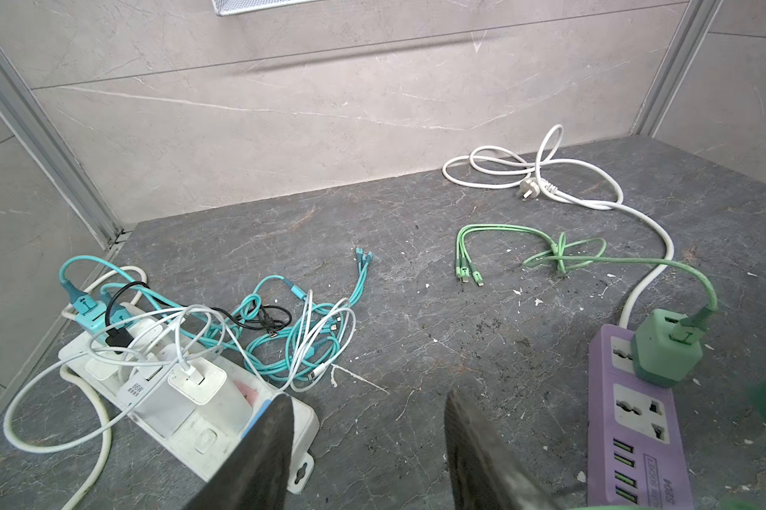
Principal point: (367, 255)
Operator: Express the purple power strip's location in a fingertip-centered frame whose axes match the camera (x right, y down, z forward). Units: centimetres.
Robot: (19.5, 10.0, 11.3)
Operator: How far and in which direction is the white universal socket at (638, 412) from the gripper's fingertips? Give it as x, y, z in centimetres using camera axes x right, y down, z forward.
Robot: (22.0, 7.7, 14.5)
